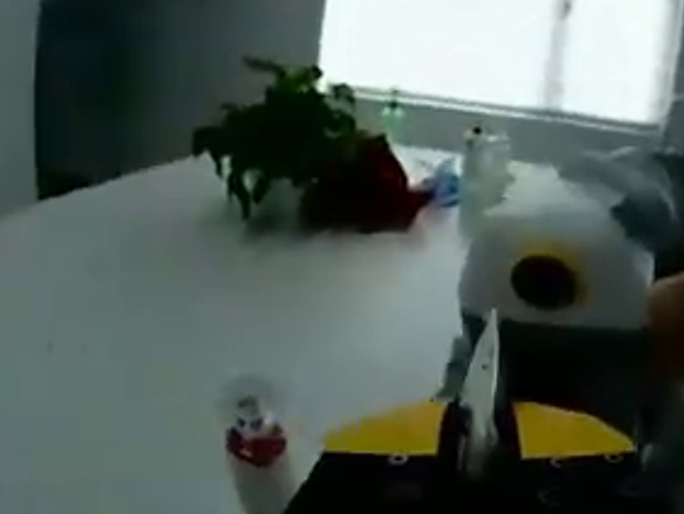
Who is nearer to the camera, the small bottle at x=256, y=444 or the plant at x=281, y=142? the small bottle
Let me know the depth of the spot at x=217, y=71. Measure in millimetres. roughly 2723 millimetres
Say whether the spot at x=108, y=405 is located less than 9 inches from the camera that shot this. no
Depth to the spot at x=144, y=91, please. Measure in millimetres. roughly 2927 millimetres
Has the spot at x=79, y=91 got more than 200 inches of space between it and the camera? no
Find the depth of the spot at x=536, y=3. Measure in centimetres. roughly 205.6 centimetres
